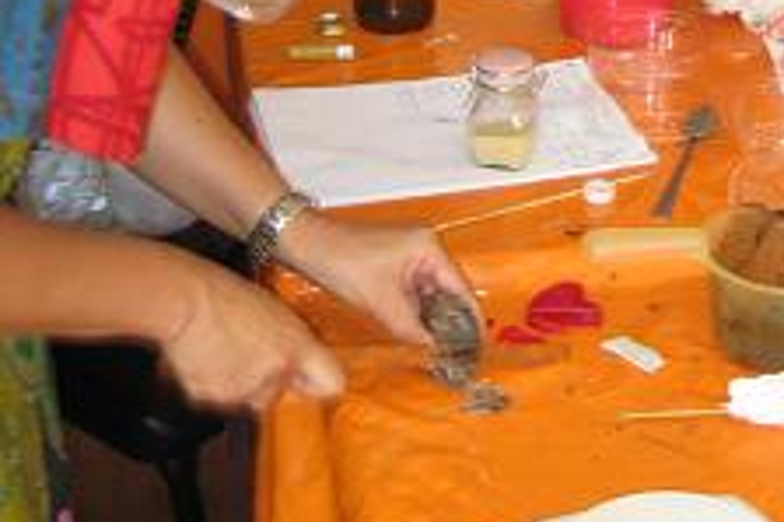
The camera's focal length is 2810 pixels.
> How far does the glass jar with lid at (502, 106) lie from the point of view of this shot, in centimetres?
about 182 centimetres
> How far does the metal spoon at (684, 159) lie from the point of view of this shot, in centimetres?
about 183 centimetres
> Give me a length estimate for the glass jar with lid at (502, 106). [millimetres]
about 77 millimetres
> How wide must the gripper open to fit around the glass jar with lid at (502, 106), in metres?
about 0.04 metres
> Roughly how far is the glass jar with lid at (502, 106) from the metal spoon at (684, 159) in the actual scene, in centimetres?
about 12 centimetres
